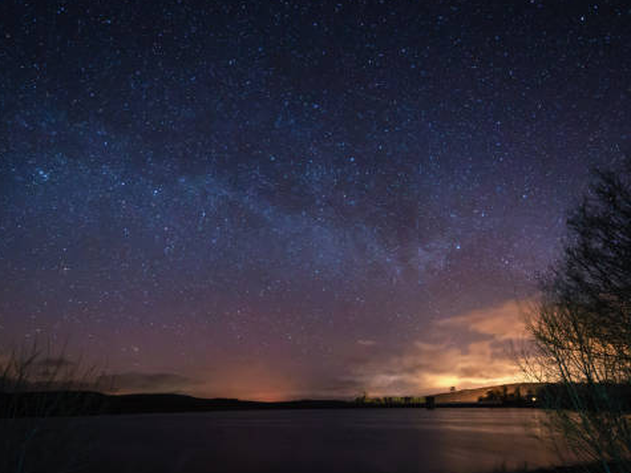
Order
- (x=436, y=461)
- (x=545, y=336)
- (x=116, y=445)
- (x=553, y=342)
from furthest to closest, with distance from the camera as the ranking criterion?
(x=116, y=445), (x=436, y=461), (x=545, y=336), (x=553, y=342)

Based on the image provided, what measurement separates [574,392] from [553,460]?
2877cm

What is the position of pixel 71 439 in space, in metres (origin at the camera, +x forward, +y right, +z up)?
(8.07, -4.72, -3.92)

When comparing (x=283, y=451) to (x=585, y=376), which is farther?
(x=283, y=451)

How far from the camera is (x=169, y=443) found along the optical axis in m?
52.9

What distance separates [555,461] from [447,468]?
7.36 metres

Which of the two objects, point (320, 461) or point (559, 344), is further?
point (320, 461)

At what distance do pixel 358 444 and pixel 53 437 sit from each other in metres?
43.7

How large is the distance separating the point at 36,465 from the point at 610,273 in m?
12.5

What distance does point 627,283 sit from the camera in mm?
8930

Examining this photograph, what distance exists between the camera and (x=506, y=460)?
93.5 feet

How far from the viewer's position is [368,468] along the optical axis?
90.3 feet

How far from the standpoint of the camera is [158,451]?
44.5 m

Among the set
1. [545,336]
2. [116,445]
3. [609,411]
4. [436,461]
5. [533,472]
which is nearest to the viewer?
[609,411]

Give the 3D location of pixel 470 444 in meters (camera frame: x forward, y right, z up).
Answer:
(42.65, 16.91, -22.46)

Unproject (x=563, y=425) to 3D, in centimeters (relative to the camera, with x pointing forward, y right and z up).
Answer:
(559, 358, -272)

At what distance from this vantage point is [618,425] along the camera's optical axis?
160 inches

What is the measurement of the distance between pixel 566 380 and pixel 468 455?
34776mm

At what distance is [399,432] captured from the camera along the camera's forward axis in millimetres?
62817

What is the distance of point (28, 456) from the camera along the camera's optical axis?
332 inches

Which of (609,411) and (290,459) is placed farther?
(290,459)

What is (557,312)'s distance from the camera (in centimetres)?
732

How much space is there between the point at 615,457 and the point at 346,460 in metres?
32.4
